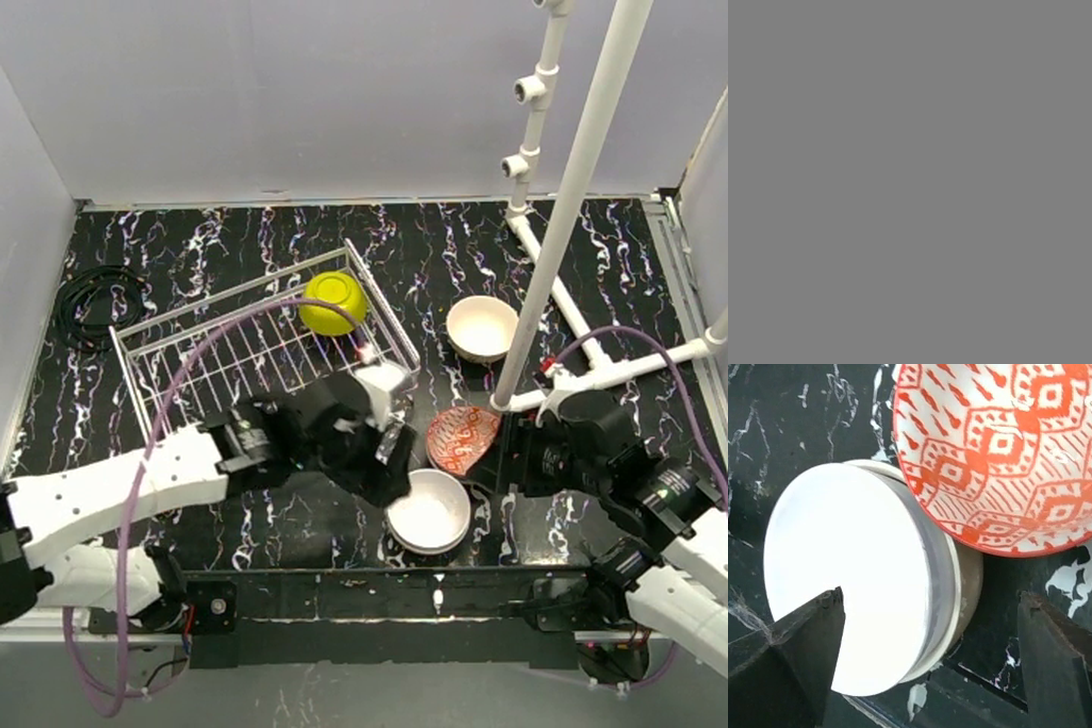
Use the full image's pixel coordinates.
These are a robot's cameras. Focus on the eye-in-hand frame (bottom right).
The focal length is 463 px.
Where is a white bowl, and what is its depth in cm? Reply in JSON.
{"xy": [855, 575], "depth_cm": 21.2}
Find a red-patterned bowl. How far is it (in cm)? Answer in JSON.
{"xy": [1046, 414], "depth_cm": 21.0}
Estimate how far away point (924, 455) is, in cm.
20.2
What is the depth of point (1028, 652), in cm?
12.3
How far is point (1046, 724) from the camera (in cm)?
10.2
